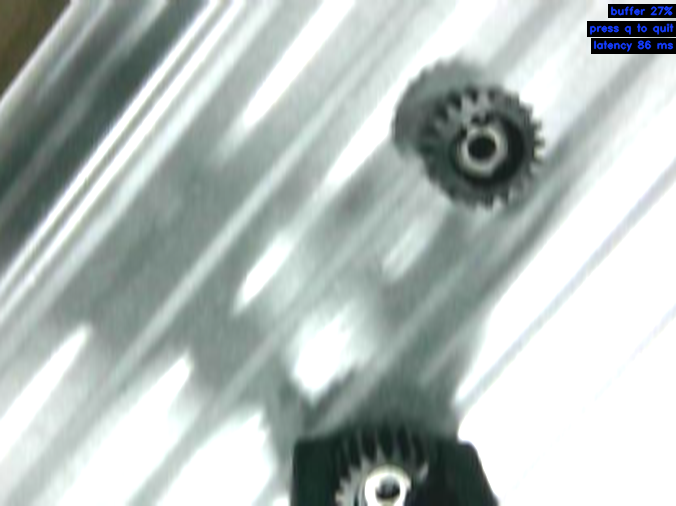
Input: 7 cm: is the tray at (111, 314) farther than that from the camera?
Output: yep
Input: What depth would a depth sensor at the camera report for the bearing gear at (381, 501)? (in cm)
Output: 14.7 cm, roughly.
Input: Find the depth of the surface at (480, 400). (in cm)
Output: Estimated at 15.4 cm.
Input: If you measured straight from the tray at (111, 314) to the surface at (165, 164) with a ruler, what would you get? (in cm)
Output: The distance is about 3.1 cm.
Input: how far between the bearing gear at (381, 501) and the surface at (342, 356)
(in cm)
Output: It comes to 2.8 cm.
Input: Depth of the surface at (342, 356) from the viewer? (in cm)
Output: Maybe 15.0 cm.
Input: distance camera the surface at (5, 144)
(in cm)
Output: It's about 13.7 cm away.
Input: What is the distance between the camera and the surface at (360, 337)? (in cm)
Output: It's roughly 15.0 cm from the lens.
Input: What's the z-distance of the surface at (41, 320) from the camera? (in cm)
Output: Approximately 14.5 cm.
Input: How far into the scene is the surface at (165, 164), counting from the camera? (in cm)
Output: Its depth is about 13.9 cm.
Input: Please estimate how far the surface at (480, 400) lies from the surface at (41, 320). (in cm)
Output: Close to 8.7 cm.
